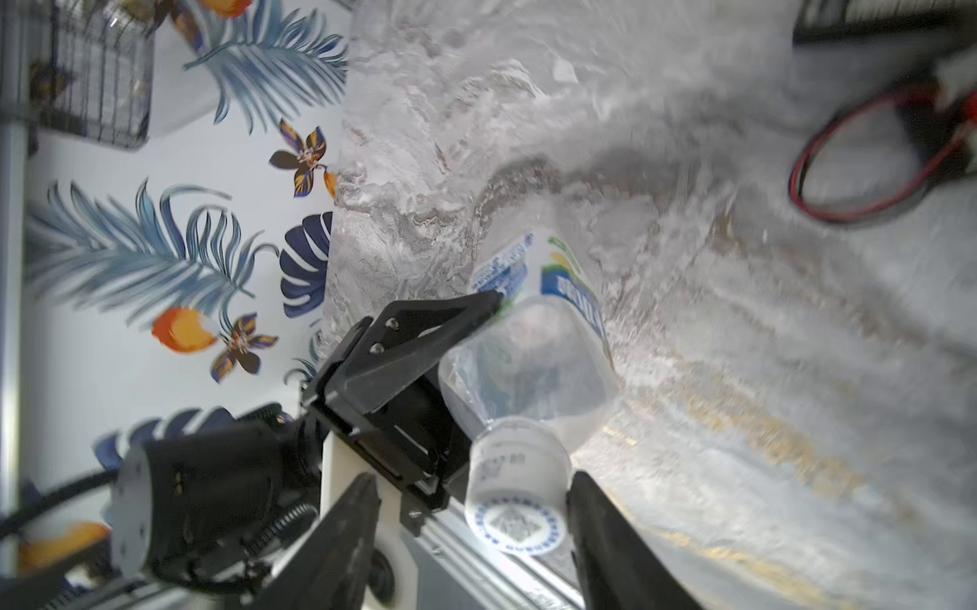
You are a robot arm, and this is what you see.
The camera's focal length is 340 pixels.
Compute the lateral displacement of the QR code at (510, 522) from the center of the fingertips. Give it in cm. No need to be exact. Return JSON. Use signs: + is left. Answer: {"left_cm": -1}
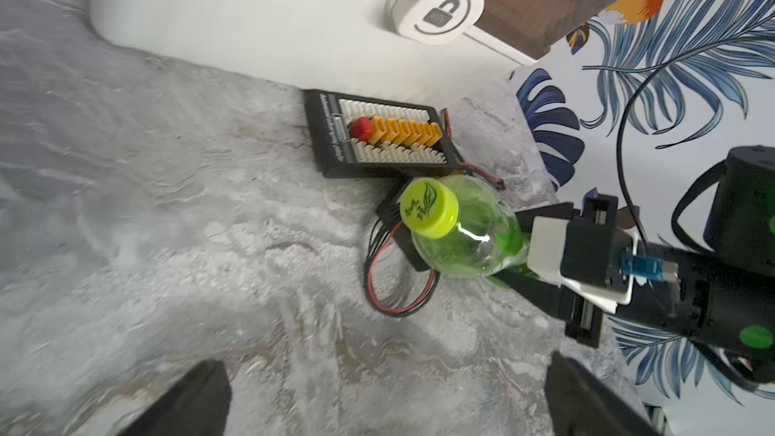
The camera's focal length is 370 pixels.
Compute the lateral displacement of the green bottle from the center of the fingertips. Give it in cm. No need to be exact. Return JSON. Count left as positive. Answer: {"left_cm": -5}
